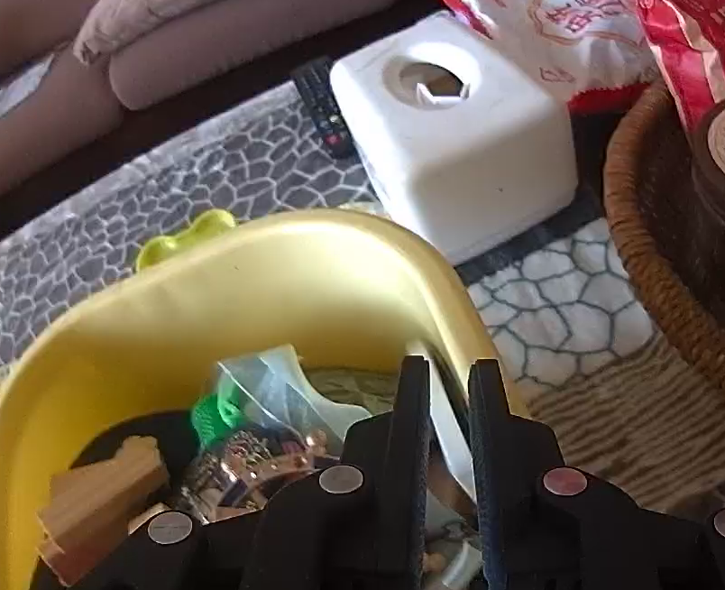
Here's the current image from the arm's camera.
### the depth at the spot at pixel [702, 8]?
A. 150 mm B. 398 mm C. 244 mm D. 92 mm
C

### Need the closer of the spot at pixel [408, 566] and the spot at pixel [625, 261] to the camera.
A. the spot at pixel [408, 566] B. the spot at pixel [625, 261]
A

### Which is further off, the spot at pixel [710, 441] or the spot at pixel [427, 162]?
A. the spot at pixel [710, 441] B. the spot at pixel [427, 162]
B

